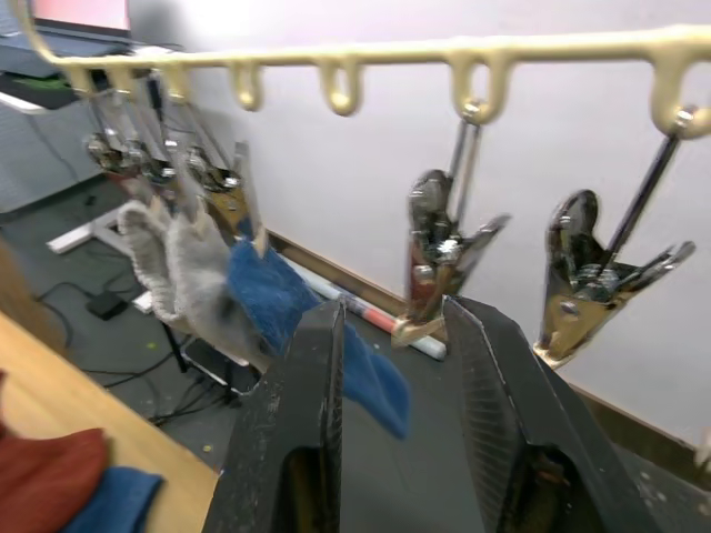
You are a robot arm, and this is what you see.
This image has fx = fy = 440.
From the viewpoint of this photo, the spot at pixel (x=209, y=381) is 109.8 centimeters away.
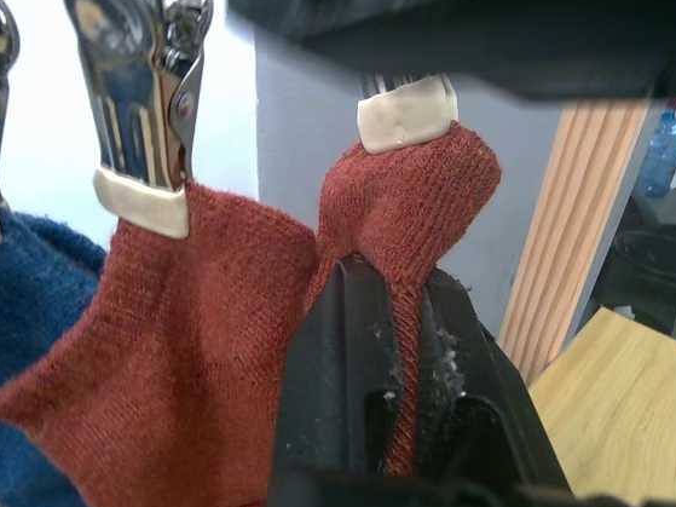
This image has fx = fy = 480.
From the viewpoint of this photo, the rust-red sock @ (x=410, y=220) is 8.1 centimeters away.
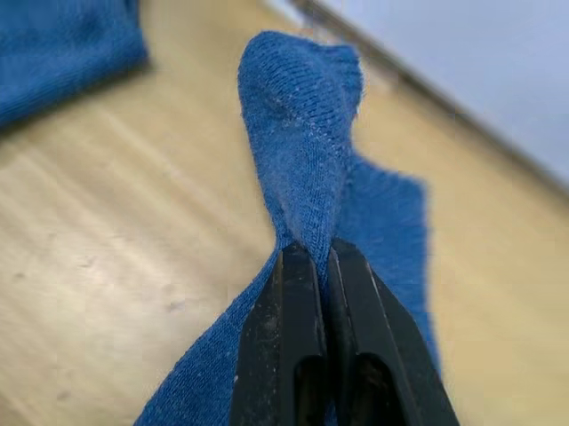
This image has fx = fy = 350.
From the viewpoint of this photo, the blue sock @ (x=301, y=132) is 11.1 centimeters away.
